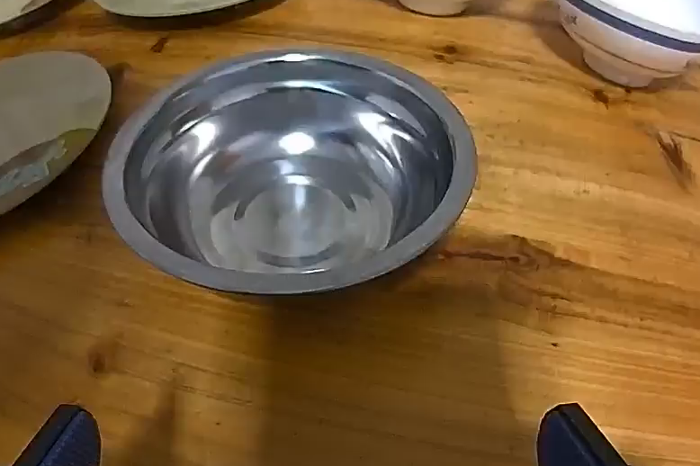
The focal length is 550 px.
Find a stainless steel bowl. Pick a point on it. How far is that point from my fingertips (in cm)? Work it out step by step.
Where the fingertips would meet: at (320, 403), depth ≈ 12.9 cm
Stainless steel bowl: at (288, 169), depth ≈ 22.8 cm
Forward = object depth − fingertip depth = 22.8 − 12.9 = 9.9 cm
Right of the fingertips ≈ -1.3 cm
Down from the fingertips ≈ -7.1 cm
Total distance = √(forward² + right² + down²) = √(9.9² + (-1.3)² + (-7.1)²) = 12.3 cm
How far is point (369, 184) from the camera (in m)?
0.22
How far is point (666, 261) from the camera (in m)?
0.20
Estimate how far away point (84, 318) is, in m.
0.19
